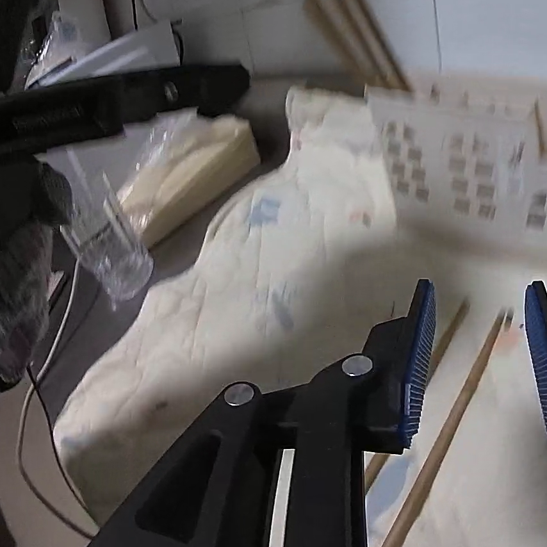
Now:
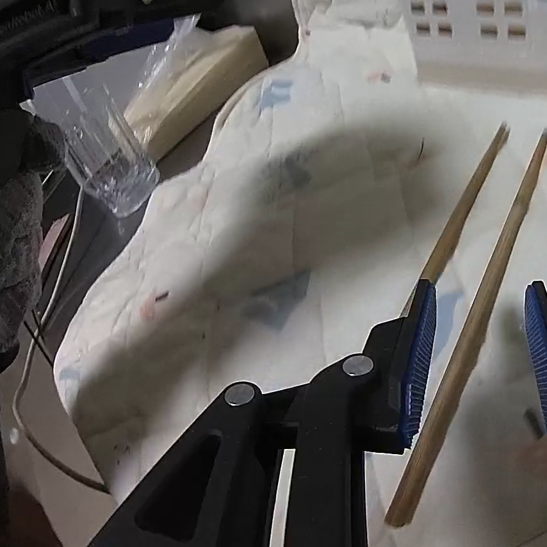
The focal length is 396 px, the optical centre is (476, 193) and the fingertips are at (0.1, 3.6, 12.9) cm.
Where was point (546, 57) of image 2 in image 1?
[512, 235]
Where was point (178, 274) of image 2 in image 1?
[175, 387]
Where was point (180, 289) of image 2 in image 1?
[178, 404]
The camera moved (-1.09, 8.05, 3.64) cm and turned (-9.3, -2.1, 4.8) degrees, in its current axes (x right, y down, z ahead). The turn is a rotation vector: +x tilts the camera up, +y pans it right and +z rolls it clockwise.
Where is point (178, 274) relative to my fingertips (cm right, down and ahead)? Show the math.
Match in image 1: (175, 387)
Lens distortion: too large to triangulate
Depth: about 22.0 cm
Right of the camera: about -21.4 cm
Down from the camera: about 5.8 cm
Offset = (right, down, depth) - fingertips = (-21.4, 5.8, 22.0) - (0.1, 3.6, 12.9) = (-21.5, 2.2, 9.1) cm
If I closed now, would that point be between the fingertips? no
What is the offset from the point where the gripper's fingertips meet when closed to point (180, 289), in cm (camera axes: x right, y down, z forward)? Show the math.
Match in image 1: (178, 404)
Lens distortion: too large to triangulate
Depth: about 21.0 cm
Right of the camera: about -20.4 cm
Down from the camera: about 6.6 cm
Offset = (right, down, depth) - fingertips = (-20.4, 6.6, 21.0) - (0.1, 3.6, 12.9) = (-20.5, 3.0, 8.1) cm
If I closed now, would that point be between the fingertips? no
